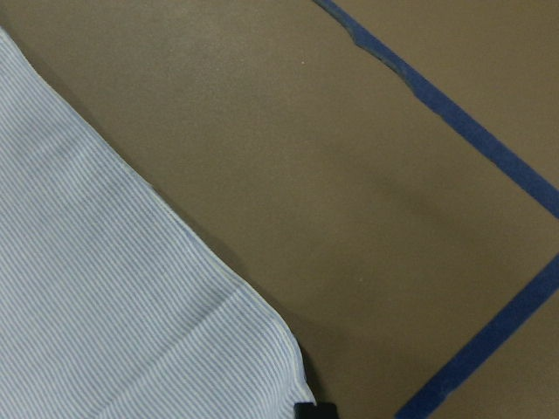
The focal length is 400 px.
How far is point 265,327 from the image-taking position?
0.625ft

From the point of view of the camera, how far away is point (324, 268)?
19.3 centimetres

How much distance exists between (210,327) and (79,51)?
0.578 ft

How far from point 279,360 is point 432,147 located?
124mm

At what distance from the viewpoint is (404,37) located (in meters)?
0.205

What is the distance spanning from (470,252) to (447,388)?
0.199 feet

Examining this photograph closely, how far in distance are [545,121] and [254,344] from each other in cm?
17.1

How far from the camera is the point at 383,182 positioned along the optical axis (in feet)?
0.640

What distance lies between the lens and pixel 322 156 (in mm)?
202

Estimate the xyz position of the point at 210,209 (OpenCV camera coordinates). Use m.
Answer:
(-0.036, 0.000, 0.207)

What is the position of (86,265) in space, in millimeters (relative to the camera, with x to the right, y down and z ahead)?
(-102, 30, 212)

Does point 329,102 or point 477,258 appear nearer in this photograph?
point 477,258

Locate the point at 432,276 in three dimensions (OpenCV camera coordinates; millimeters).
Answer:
(70, 31, 185)

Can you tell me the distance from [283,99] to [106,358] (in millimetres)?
157

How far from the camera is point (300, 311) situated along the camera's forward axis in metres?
0.191

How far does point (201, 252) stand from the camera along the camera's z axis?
7.98 inches

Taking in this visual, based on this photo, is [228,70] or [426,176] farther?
[228,70]

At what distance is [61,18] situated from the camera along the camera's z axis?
24.1cm

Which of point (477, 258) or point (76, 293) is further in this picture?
point (76, 293)

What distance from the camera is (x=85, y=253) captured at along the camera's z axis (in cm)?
21.3
